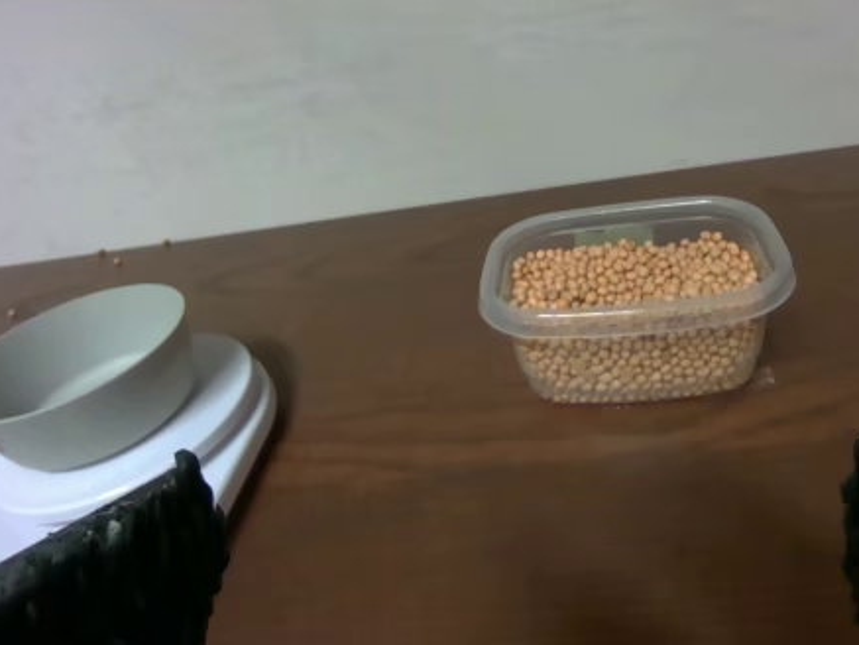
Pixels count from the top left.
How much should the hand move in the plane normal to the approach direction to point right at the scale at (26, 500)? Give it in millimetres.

242 left, then 153 down

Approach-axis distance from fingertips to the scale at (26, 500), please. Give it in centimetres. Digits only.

16.6

